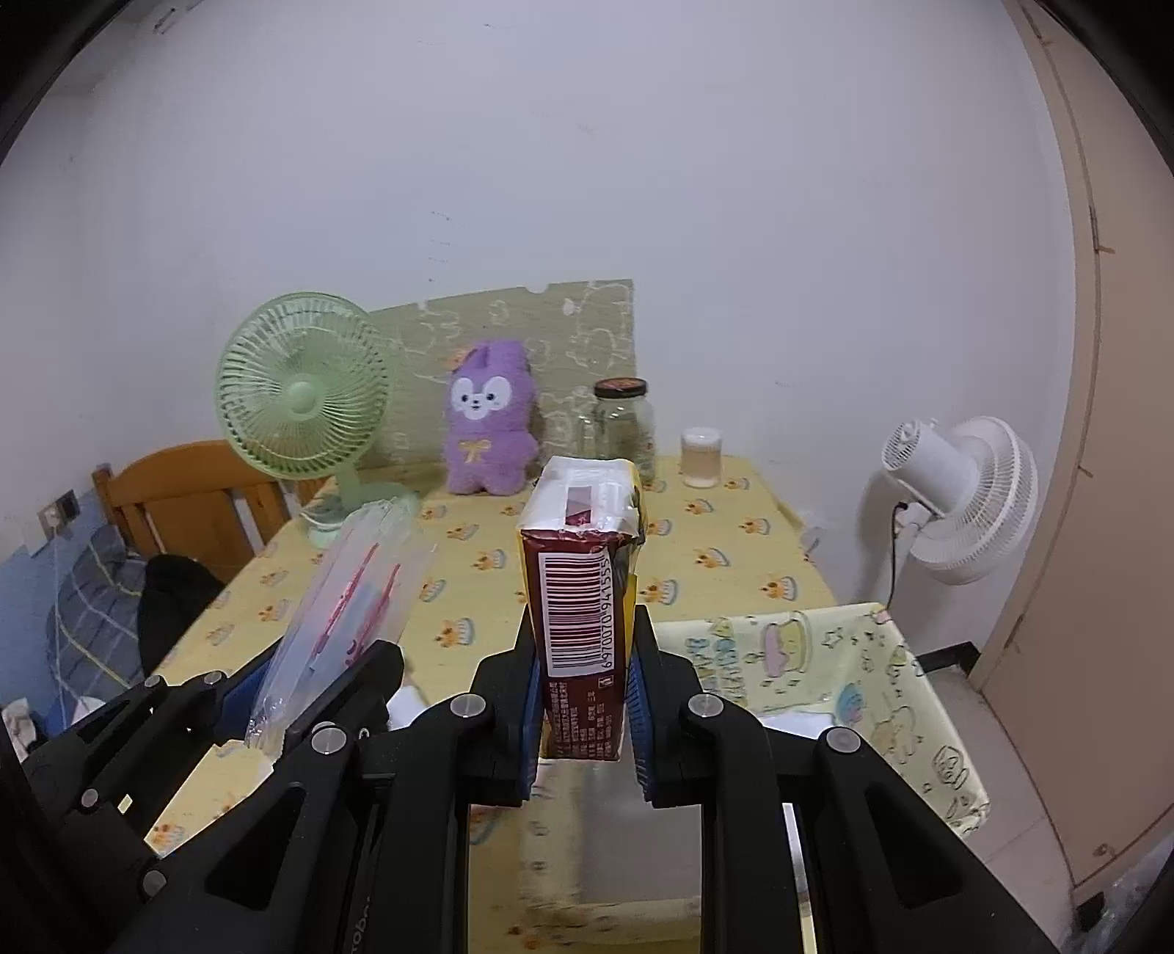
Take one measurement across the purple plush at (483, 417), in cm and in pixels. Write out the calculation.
Physical size ≈ 12.1 cm
Opposite edges: (447, 417), (530, 417)
Apparent size = 530 - 447 = 83 px
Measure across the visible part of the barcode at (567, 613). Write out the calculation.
Physical size ≈ 1.4 cm
Opposite edges: (543, 615), (613, 610)
Apparent size = √((613 - 543)² + (615 - 610)²) = 70 px
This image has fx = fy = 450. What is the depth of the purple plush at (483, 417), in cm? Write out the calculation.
Depth = focal length · physical size / apparent size = 450 · 12.1 / 83 = 65.6 cm
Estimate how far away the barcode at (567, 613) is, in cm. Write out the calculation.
Depth = focal length · physical size / apparent size = 450 · 1.4 / 70 = 9.0 cm
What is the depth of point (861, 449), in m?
0.714
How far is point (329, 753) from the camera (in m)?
0.061
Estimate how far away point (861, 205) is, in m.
0.515
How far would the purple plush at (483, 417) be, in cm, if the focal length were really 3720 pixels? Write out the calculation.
Depth = focal length · physical size / apparent size = 3720 · 12.1 / 83 = 542.3 cm
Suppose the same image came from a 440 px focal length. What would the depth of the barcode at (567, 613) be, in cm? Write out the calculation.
Depth = focal length · physical size / apparent size = 440 · 1.4 / 70 = 8.8 cm
